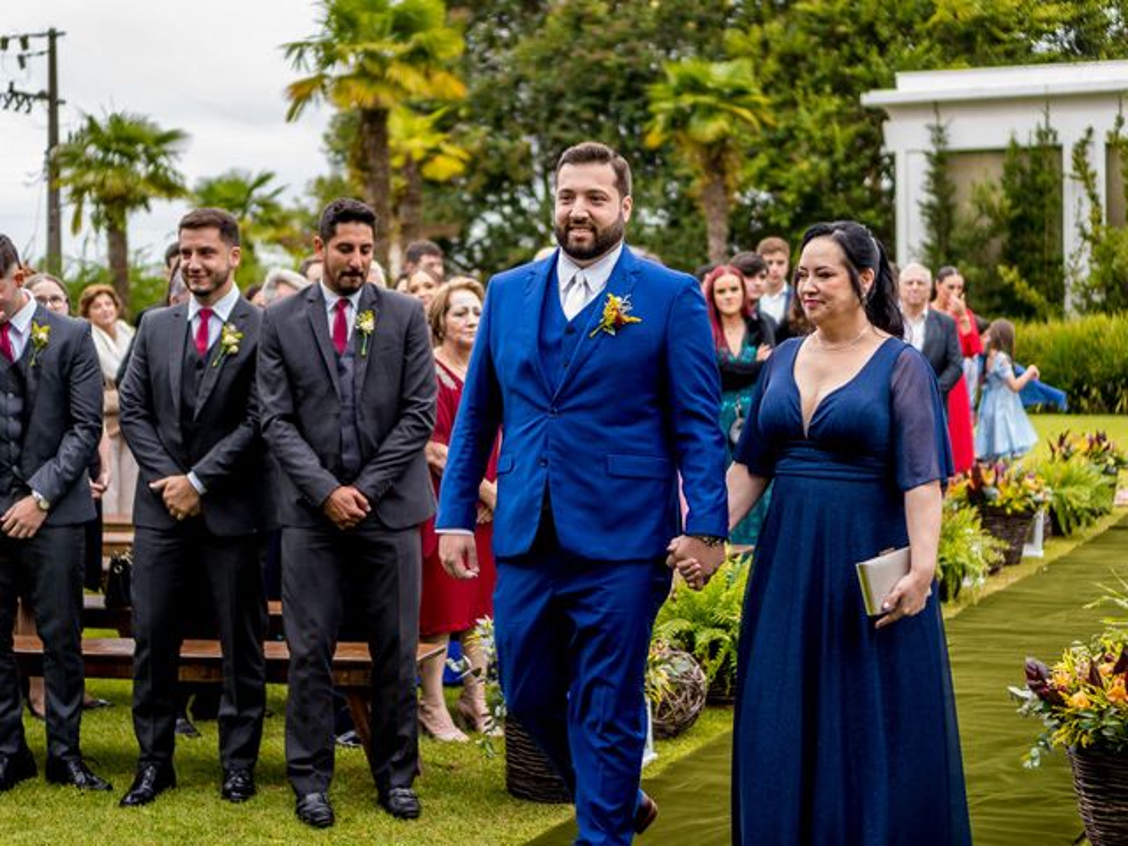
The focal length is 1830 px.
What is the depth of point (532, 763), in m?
7.074
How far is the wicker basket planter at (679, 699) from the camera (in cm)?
810.2
